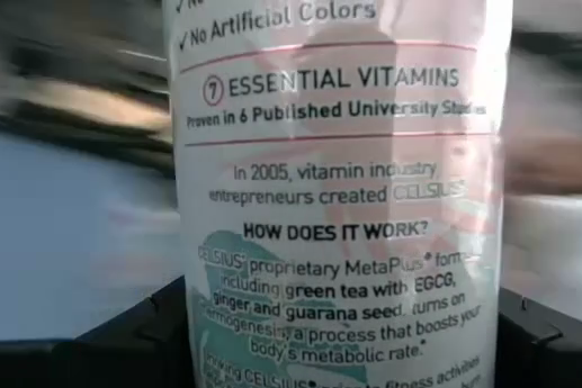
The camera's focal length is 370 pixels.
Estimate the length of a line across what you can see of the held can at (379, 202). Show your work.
Actual size ~ 5.7 cm
Edge pixels: (178, 202), (502, 202)
Size in pixels = 502 - 178 = 324 px
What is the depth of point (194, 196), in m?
0.061
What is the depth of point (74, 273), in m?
0.405
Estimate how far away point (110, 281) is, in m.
0.423
